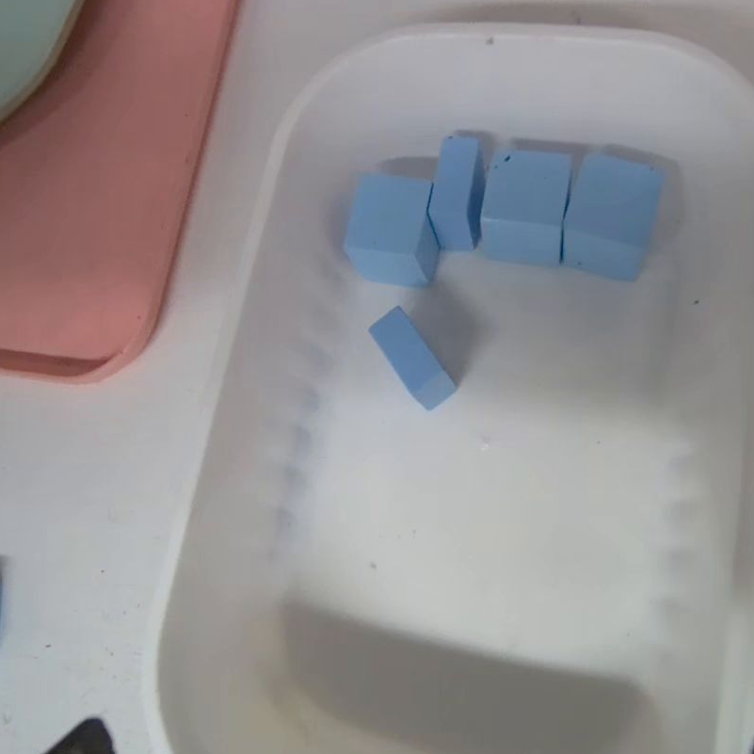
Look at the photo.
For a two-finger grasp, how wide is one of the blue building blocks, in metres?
0.030

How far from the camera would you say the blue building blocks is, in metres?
0.232

